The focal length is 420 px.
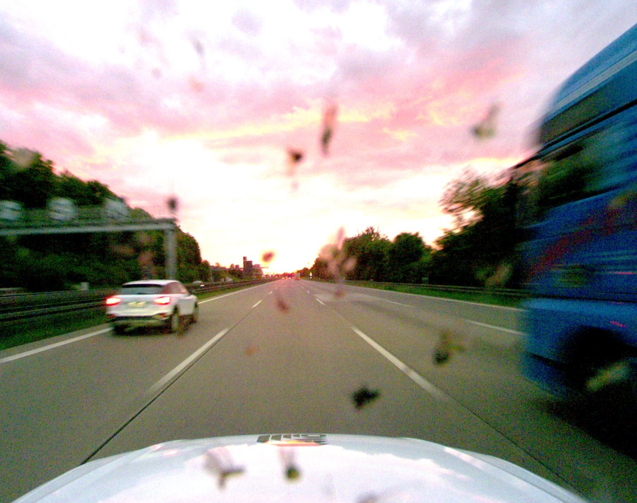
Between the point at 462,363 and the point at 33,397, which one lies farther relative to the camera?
the point at 462,363

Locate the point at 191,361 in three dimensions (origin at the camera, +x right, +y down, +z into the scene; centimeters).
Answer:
(-230, 194, 733)

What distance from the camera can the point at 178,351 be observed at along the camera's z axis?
27.6 ft

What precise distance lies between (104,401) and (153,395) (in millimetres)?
574

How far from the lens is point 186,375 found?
6300 mm

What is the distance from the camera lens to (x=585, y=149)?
3970 mm

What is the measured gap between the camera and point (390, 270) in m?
64.9

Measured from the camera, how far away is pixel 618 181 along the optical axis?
3888 mm

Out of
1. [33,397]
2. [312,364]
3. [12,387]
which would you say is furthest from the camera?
[312,364]

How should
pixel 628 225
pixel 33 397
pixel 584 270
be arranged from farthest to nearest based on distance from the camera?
pixel 33 397 → pixel 584 270 → pixel 628 225

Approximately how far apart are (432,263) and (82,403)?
40.5 meters

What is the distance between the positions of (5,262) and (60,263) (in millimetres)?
15746

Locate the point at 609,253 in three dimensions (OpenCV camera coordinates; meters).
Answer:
(2.47, 0.03, 3.85)

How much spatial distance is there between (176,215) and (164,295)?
21.0m

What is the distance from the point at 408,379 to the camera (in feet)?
20.2

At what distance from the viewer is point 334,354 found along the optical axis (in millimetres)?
8077

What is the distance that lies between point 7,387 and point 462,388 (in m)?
6.24

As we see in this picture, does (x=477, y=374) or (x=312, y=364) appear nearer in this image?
(x=477, y=374)

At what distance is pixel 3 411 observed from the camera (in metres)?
4.55

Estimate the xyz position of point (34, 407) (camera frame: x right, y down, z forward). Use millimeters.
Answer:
(-3370, 1827, 4673)

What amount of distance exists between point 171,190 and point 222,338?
2225cm

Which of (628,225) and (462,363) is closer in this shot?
(628,225)

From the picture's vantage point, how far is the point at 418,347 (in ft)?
28.9
